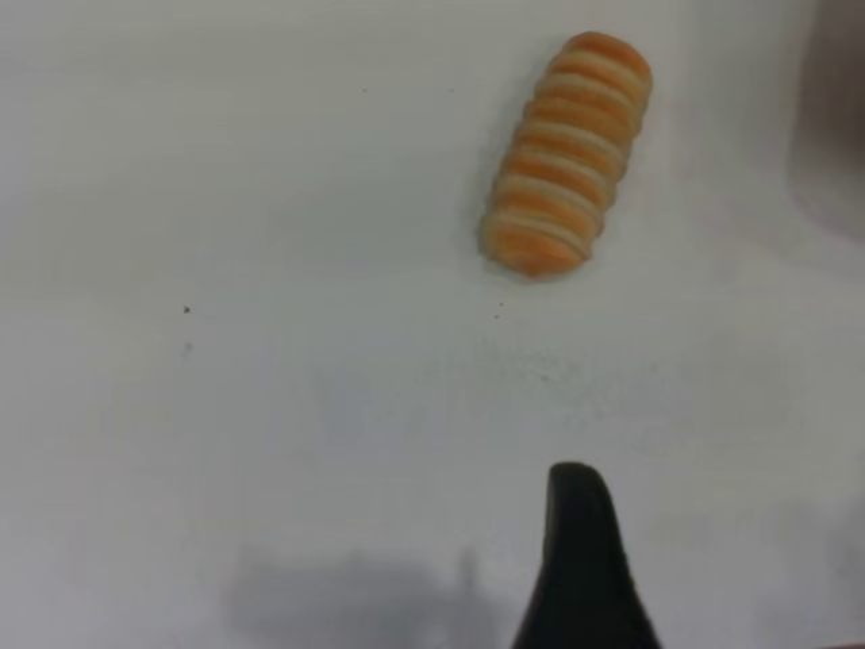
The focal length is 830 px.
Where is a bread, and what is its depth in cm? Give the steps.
Position in the image: (565, 150)
Edge pixels: (519, 274), (616, 38)
Size in pixels = sqrt((616 - 519)^2 + (274 - 38)^2) = 255 px
Actual size ≈ 14.8 cm
Depth = focal length * actual size / size in pixels = 830 * 14.8 / 255 = 48.2 cm
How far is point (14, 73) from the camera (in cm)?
48.0
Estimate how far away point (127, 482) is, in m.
0.421
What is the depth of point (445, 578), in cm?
41.8
